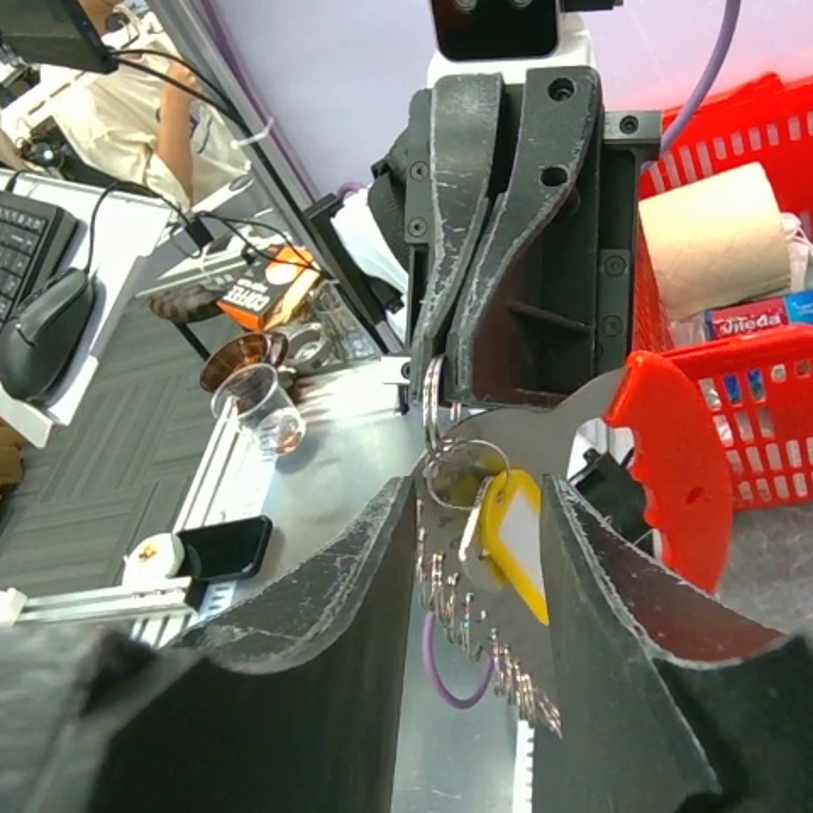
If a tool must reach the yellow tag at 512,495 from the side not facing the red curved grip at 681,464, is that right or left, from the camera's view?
left
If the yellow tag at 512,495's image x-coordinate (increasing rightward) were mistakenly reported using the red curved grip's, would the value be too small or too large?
too large
